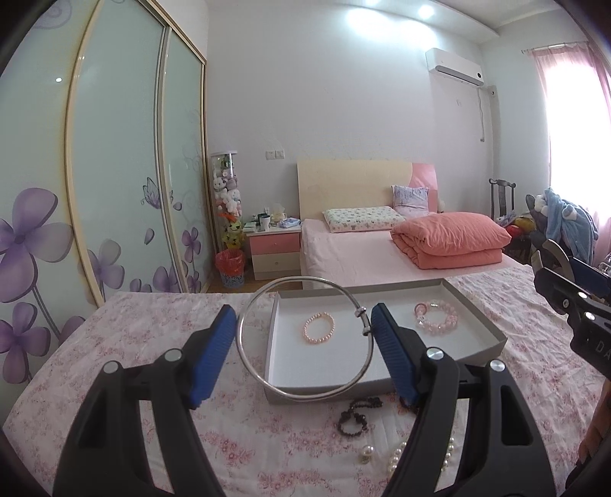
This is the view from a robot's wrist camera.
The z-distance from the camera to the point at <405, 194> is 2.1 m.
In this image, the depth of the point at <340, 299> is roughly 0.4 m.
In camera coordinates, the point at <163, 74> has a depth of 1.0 m.
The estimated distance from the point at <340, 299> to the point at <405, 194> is 2.0 m.
